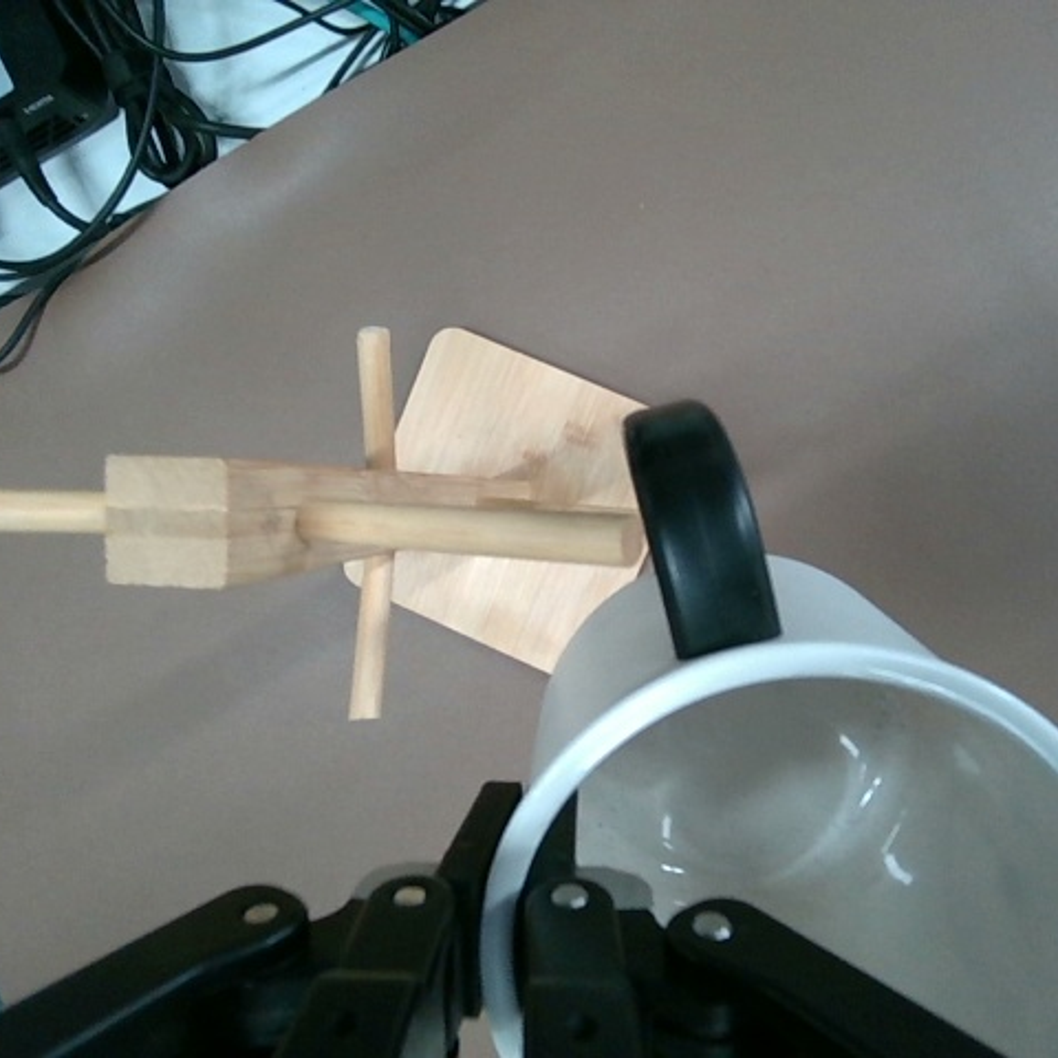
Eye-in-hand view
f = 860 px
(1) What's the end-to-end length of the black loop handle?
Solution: roughly 0.035 metres
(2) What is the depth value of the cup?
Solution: roughly 0.199 metres
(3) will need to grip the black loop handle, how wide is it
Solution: roughly 0.015 metres
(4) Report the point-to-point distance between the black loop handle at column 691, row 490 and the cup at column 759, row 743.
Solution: roughly 0.102 metres
